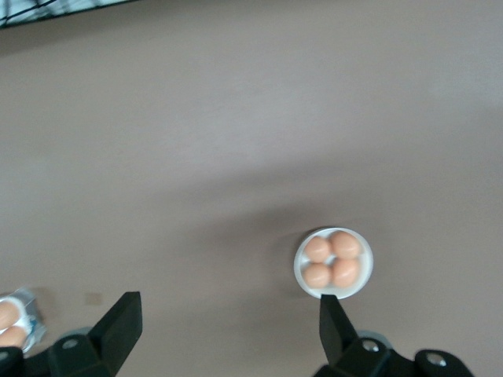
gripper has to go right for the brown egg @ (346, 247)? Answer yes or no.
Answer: Yes.
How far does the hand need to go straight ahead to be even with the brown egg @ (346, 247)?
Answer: ~11.8 inches.
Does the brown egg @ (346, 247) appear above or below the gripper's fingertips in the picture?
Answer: Above.
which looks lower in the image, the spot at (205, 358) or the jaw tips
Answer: The spot at (205, 358).
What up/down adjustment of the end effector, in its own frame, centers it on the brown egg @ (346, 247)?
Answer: Down 2.5 inches.
